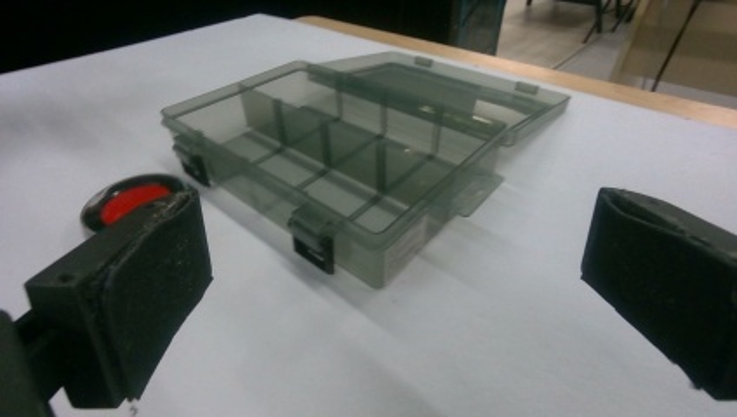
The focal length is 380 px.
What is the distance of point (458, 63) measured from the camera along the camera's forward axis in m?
0.43

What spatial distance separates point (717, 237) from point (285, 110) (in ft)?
0.82

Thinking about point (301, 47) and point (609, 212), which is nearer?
point (609, 212)

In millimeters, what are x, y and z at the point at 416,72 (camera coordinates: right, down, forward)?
(53, -147, 403)

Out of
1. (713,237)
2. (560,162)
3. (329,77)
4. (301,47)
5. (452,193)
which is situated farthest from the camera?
(301,47)

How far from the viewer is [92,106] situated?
369mm

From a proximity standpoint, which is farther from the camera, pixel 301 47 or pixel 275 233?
pixel 301 47

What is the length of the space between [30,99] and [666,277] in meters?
0.53

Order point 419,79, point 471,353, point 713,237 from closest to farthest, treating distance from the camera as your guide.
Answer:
point 713,237
point 471,353
point 419,79

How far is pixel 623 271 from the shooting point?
2.94 inches

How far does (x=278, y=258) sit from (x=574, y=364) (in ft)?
0.49

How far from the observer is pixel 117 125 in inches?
13.13

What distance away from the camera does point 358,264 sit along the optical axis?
7.28 inches

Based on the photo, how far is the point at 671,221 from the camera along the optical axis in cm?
6.6

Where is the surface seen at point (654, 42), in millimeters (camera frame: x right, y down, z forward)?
(929, -540, 1208)

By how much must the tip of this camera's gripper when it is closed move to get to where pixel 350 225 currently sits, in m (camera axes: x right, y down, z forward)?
(-0.017, -0.001, 0.059)

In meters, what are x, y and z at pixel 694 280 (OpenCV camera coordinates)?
(0.055, 0.012, 0.062)

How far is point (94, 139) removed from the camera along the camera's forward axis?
316mm

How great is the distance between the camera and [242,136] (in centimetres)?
31.1

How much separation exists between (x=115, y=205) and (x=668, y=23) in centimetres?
154.6

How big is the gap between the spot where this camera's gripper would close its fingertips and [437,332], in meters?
0.08

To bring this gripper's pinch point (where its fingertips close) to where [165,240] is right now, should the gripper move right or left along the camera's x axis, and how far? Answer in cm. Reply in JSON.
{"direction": "left", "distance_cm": 4.6}

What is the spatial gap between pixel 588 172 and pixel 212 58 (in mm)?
439

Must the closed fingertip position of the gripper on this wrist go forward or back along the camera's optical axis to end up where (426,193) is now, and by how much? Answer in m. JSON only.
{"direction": "forward", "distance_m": 0.072}

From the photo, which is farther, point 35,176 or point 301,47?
point 301,47

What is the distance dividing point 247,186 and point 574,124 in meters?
0.27

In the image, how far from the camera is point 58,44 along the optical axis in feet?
2.17
